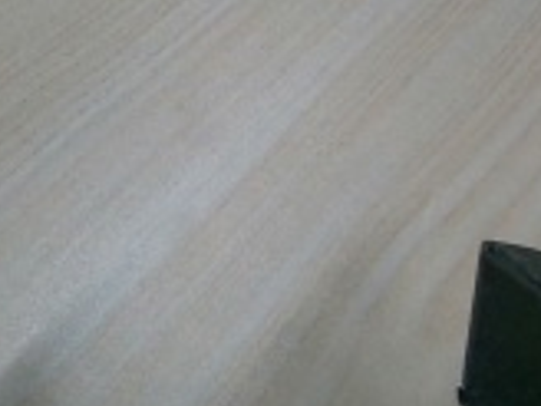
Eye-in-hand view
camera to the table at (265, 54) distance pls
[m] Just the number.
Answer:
0.151
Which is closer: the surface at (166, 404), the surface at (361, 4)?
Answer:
surface at (166, 404)
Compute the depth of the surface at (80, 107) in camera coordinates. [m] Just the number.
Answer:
0.137
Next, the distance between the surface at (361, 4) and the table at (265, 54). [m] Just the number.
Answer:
0.026
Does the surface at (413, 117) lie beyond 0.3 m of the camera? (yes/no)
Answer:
no
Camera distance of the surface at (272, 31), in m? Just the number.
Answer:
0.154
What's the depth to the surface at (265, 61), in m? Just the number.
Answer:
0.150
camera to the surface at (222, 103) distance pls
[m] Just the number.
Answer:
0.143
